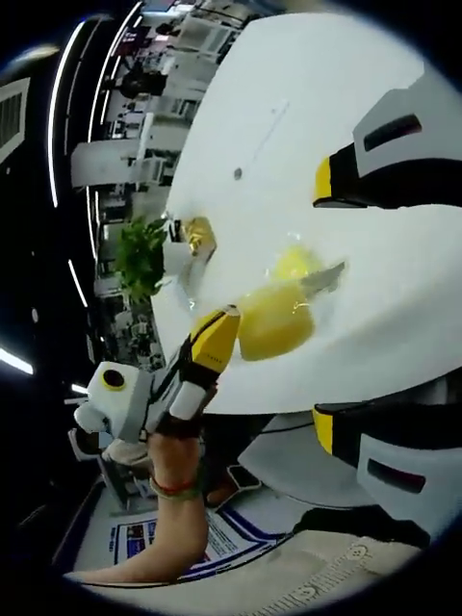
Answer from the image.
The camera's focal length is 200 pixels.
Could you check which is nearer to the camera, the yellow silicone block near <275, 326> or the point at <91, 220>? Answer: the yellow silicone block near <275, 326>
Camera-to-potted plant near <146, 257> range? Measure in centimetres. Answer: 70 centimetres
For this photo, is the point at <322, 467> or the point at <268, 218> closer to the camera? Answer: the point at <322, 467>
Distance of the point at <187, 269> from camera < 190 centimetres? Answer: yes
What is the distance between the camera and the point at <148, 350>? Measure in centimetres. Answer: 526 centimetres
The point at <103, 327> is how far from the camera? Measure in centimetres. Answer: 509 centimetres
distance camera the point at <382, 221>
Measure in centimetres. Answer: 21 centimetres
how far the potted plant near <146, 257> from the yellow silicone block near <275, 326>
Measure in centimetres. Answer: 67 centimetres
